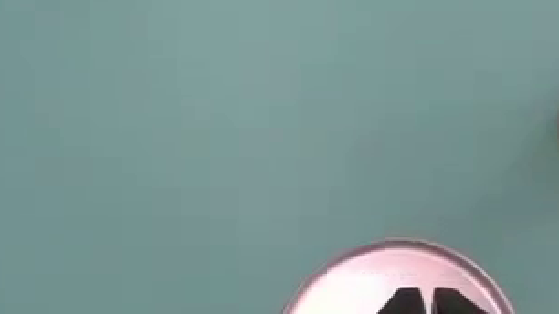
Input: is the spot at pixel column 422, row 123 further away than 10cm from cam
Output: yes
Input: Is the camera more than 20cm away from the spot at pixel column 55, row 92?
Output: yes
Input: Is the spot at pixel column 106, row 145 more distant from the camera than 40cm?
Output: no
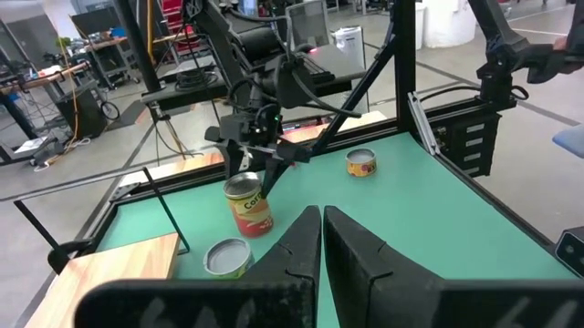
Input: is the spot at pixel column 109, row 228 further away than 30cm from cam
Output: yes
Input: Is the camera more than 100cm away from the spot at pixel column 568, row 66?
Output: no
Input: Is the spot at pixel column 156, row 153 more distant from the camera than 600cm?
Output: no
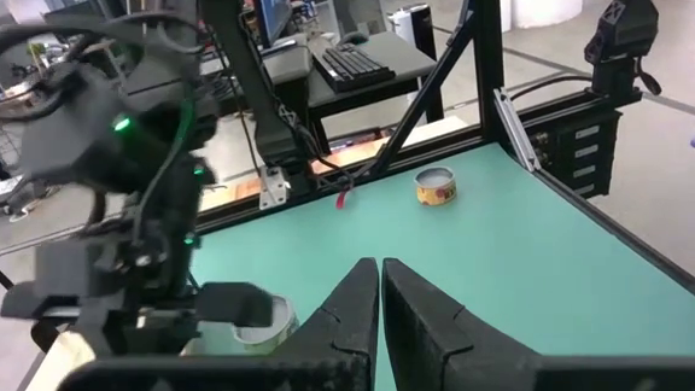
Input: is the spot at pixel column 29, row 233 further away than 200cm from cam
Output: yes
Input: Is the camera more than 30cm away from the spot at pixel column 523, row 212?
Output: yes
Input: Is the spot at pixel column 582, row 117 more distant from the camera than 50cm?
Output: yes
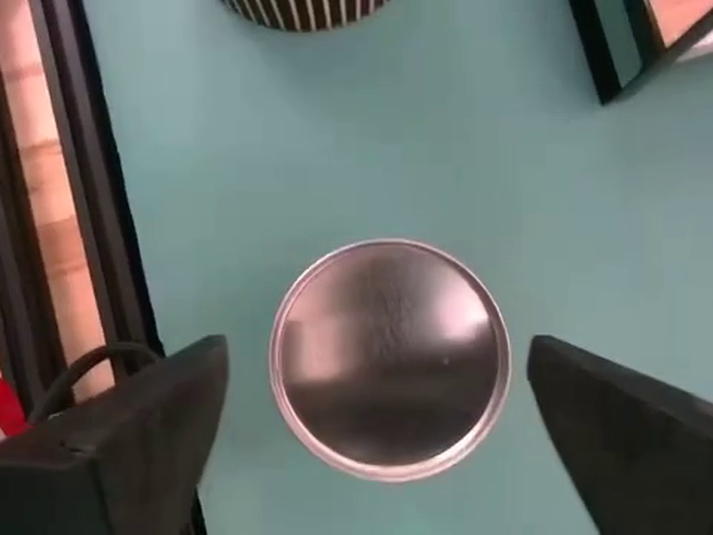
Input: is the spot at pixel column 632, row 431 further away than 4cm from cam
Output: yes
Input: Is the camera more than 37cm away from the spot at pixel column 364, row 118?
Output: no
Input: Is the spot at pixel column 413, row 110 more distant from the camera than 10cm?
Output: yes
